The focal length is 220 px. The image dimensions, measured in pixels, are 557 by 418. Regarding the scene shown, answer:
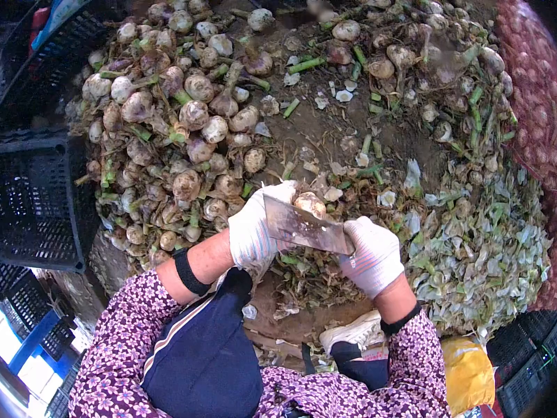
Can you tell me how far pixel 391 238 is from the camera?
28.9 centimetres

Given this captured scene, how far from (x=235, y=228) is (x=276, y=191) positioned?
69mm

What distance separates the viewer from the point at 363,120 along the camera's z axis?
0.41m

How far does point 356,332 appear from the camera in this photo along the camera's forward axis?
1.754 ft

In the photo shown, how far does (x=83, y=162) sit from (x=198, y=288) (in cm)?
39.8

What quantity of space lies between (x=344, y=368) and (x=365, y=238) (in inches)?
19.20

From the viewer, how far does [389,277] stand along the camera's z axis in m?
0.27

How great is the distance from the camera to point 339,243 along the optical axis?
0.28 meters

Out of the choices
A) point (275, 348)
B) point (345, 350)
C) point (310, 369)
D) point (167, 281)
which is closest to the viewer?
point (167, 281)

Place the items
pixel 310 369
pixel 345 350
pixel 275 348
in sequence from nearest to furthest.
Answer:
pixel 310 369, pixel 345 350, pixel 275 348

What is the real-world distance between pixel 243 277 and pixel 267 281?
8.00 inches

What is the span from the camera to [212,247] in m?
0.26

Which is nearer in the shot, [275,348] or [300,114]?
[300,114]

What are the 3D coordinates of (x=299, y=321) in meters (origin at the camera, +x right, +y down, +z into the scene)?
(0.063, 0.334, 0.577)

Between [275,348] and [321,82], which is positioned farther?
[275,348]

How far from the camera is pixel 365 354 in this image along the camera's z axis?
63.0 cm

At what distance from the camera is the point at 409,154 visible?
0.42 m

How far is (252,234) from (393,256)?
0.673 feet

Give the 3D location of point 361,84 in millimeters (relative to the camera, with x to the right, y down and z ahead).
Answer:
(180, -264, 378)

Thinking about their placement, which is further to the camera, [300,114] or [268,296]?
[268,296]

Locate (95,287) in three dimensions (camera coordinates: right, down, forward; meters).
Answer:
(-0.677, 0.298, 0.542)

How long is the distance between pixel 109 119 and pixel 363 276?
0.48m

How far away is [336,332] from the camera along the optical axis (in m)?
0.57
